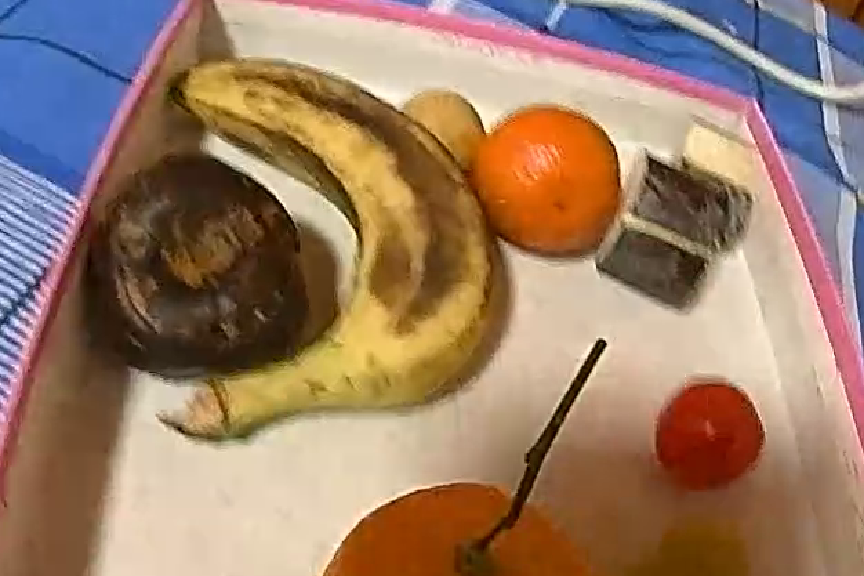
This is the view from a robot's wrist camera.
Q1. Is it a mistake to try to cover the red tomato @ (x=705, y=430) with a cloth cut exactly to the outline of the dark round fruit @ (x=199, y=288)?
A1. no

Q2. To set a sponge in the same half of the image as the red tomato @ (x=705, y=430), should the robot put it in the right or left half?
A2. right

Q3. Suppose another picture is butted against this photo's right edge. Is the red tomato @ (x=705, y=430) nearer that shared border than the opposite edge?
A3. yes

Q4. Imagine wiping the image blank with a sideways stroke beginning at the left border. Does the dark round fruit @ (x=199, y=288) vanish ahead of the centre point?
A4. yes

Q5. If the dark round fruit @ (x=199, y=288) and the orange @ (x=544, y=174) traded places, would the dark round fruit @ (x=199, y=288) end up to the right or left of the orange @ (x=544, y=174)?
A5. right

